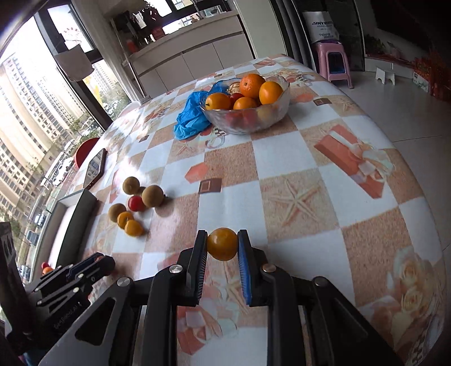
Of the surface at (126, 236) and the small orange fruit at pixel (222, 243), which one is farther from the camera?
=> The surface at (126, 236)
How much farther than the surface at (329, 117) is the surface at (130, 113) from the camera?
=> 39.6 centimetres
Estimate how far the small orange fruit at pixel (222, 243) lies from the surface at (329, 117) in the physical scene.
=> 20.4 centimetres
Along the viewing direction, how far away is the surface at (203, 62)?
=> 120.0 centimetres
